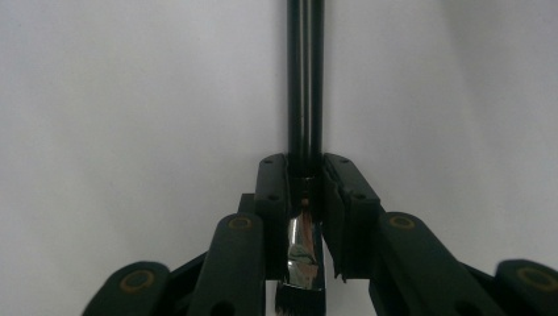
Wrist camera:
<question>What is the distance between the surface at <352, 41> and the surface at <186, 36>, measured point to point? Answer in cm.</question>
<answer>5.8 centimeters</answer>
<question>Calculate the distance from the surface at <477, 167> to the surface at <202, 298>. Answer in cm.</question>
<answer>10.9 centimeters</answer>
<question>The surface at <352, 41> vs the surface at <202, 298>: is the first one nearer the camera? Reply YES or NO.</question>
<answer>NO</answer>
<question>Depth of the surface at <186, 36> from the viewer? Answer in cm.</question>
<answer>10.0 centimeters</answer>
